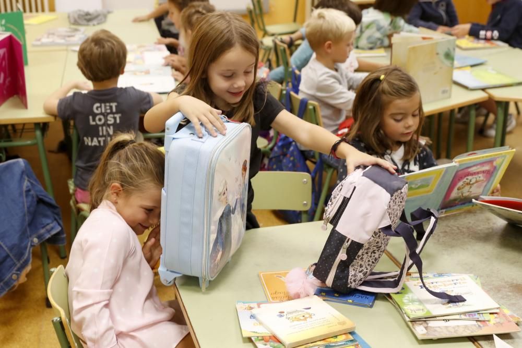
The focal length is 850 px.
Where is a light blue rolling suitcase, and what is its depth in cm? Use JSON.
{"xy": [203, 200], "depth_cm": 155.9}
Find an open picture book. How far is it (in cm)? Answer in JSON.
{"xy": [457, 180], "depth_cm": 189.3}
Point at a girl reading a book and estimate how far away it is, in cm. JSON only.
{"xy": [390, 122], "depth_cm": 208.5}
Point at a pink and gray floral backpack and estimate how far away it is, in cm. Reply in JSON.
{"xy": [371, 234], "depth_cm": 158.6}
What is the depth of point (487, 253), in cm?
179.8
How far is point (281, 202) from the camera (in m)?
2.161
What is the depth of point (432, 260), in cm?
177.4
